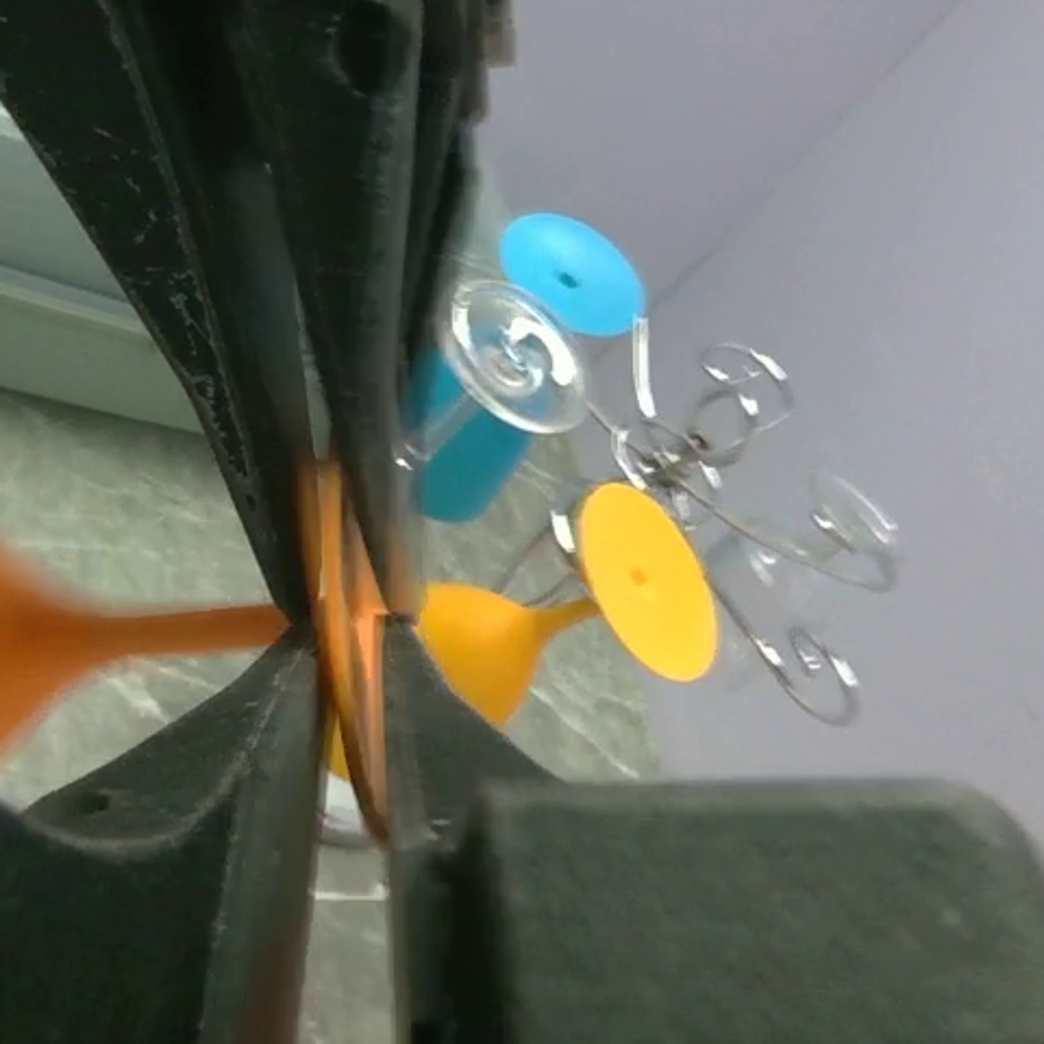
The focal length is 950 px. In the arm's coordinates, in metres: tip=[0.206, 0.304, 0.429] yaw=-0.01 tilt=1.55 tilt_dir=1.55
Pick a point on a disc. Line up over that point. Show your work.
Disc: at (349, 631)
Going straight down, the gripper lands: left of the picture
Offset right in the picture ~ -0.008 m, after correcting for the viewing angle (in raw pixels, the point is right of the landing spot)
Offset up in the picture ~ -0.010 m
Picture right, in the arm's axes = (cos(yaw), sin(yaw)) = (cos(-0.01), sin(-0.01)) = (1.000, -0.010)
Picture up, in the arm's axes = (-sin(yaw), cos(yaw)) = (0.010, 1.000)
Move = offset right * picture right + offset up * picture up = -0.008 * (1.000, -0.010) + (-0.010) * (0.010, 1.000) = (-0.008, -0.010) m
Goal = tip + move = (0.206, 0.304) + (-0.008, -0.010) = (0.198, 0.294) m
Distance to move = sqrt((-0.008)**2 + (-0.010)**2) = 0.013 m
Lined up to begin with (within 0.02 m)? 0.013 < 0.02, so yes
